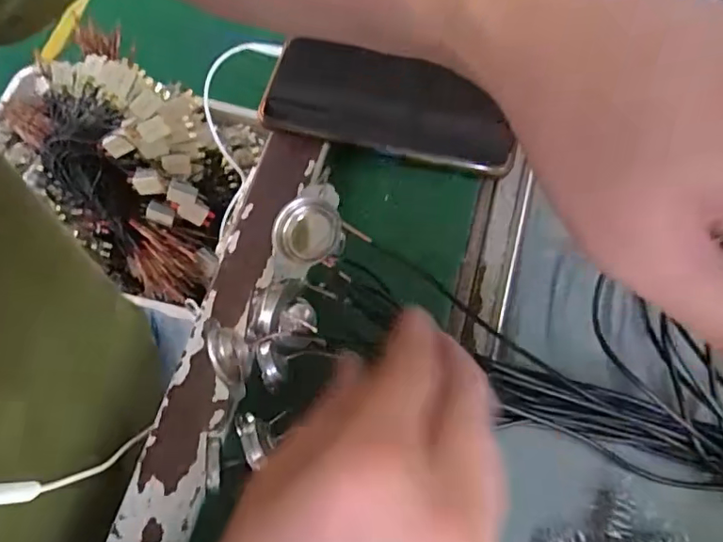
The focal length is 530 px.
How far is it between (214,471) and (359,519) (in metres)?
0.122

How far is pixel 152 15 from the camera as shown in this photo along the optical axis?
0.930 m

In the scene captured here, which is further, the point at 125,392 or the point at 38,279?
the point at 125,392

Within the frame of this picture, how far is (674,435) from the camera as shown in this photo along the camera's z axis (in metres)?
0.236

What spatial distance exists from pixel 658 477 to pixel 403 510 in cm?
16.2

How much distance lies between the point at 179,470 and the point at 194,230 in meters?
0.529

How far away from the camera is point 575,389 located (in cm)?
24.8

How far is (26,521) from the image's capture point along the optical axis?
258 millimetres

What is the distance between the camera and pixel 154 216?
2.426 ft

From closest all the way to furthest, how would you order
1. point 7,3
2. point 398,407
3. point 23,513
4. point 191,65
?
point 398,407 < point 7,3 < point 23,513 < point 191,65

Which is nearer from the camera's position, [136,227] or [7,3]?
[7,3]

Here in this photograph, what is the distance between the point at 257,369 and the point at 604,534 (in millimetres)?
175

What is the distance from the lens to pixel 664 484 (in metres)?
0.241

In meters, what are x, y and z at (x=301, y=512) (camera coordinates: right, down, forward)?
(-0.016, 0.064, 0.140)

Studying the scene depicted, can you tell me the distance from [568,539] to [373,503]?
0.134 meters

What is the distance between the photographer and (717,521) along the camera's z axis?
23.6 cm

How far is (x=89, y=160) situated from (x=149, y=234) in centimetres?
12.5

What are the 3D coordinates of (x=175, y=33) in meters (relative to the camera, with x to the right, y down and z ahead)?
(-0.339, -0.433, 0.953)

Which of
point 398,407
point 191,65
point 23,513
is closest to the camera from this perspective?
point 398,407

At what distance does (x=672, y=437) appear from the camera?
236mm

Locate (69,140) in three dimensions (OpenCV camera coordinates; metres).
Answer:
(-0.394, -0.176, 0.701)

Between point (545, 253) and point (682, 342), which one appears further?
point (545, 253)

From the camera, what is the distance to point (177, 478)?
0.272 m
